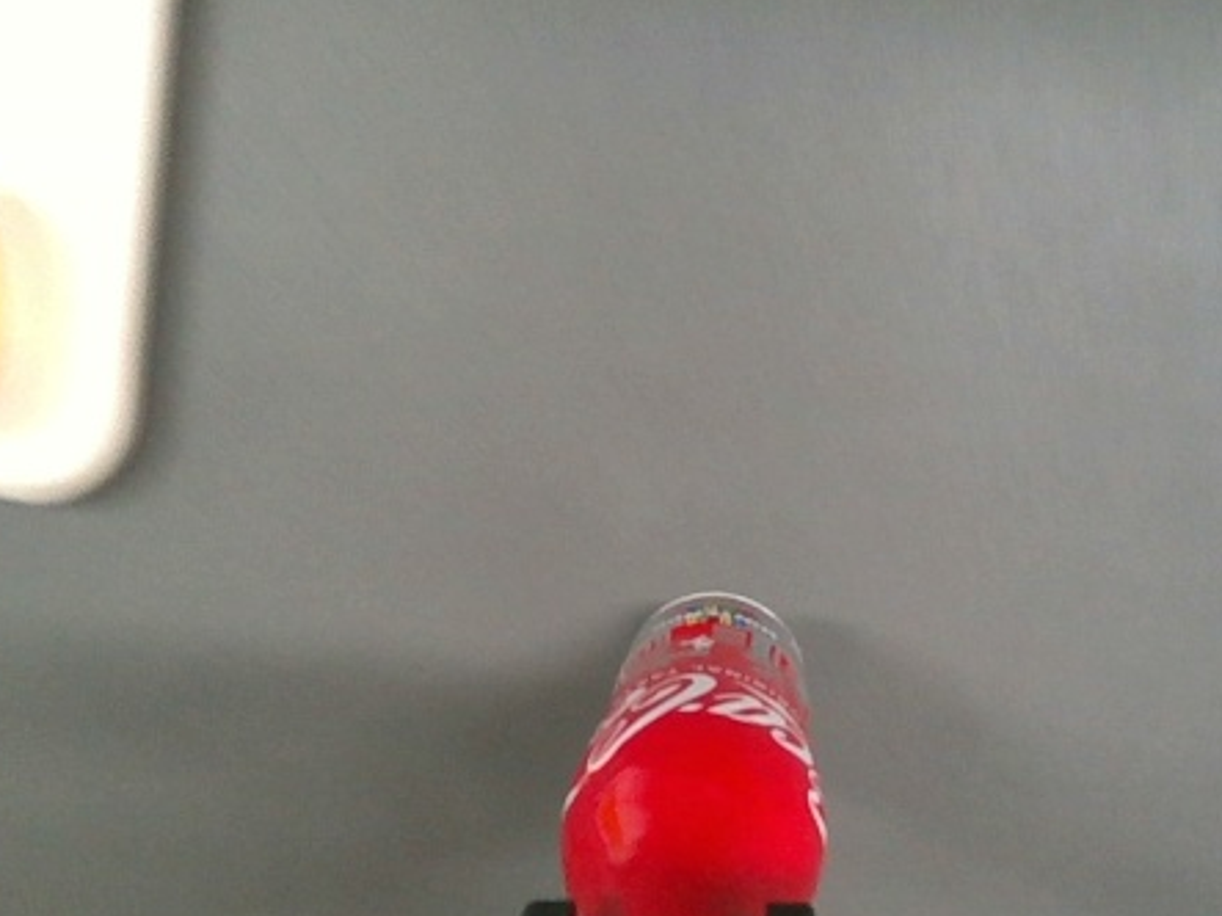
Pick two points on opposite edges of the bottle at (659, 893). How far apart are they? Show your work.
Physical size ≈ 3.9 cm
Opposite edges: (568, 892), (811, 895)
Apparent size = √((811 - 568)² + (895 - 892)²) = 243 px
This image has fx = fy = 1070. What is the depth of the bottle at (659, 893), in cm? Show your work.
Depth = focal length × physical size / apparent size = 1070 × 3.9 / 243 = 17.2 cm
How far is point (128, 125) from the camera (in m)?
0.34
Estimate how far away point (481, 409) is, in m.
0.35
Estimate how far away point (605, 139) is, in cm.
33.6
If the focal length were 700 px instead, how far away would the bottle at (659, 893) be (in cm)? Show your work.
Depth = focal length × physical size / apparent size = 700 × 3.9 / 243 = 11.2 cm
